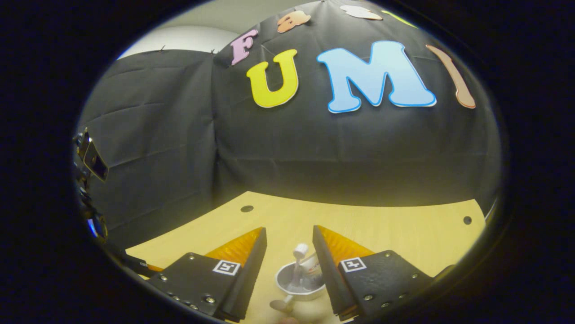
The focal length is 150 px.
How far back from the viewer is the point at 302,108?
19.85 inches

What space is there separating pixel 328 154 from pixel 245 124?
443 millimetres

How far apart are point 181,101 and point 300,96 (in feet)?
2.419

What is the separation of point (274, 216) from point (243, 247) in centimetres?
37.5

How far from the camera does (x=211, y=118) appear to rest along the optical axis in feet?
2.654

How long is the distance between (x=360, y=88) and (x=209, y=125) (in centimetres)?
86.5

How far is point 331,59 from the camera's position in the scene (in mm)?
369

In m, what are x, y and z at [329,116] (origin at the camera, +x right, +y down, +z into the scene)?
(0.141, -0.192, 0.452)

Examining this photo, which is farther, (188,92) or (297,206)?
(188,92)

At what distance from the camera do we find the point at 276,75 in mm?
527

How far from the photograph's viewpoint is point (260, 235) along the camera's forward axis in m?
0.124

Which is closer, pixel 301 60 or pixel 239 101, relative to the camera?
pixel 301 60

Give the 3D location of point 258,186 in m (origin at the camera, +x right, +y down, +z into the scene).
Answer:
(-0.145, 0.114, 0.714)

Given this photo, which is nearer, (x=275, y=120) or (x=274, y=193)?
(x=275, y=120)

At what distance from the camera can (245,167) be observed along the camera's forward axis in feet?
2.415

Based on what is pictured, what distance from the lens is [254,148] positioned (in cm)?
67.5

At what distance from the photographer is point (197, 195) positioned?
724mm

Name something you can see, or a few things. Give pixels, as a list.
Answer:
- toothbrush [297, 266]
